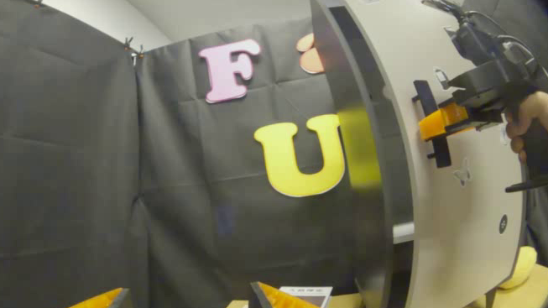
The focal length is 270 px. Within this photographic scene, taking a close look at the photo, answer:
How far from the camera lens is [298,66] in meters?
1.18

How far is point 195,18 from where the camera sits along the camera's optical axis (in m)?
2.52

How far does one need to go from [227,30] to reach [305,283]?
4.601 ft

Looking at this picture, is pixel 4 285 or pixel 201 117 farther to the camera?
pixel 201 117

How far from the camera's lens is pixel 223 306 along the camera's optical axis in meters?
0.97

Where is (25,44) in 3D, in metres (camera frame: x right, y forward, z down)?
(-0.807, 0.551, -0.465)

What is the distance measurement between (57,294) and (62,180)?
42.3 centimetres

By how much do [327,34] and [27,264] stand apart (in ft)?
3.52

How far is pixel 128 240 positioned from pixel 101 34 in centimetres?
113.1

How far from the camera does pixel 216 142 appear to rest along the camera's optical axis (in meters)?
1.10

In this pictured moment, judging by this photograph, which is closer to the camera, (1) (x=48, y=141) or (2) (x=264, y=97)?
(1) (x=48, y=141)

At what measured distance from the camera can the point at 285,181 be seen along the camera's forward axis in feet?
3.36

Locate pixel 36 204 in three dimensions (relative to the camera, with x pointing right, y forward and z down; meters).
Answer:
(-0.658, 0.525, 0.167)

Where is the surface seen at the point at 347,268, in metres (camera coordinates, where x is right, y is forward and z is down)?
(0.318, 0.933, 0.481)

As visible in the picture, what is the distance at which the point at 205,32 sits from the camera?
2.81m

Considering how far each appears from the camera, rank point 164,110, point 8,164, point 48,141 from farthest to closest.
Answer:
point 164,110 → point 48,141 → point 8,164

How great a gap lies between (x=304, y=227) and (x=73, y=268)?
828 mm

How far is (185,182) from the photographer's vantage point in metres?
1.05

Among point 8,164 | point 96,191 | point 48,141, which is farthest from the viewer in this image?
point 96,191

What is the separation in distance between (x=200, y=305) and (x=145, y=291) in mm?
253

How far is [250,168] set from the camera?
1061mm

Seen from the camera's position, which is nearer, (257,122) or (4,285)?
(4,285)

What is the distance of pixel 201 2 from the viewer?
2.26m
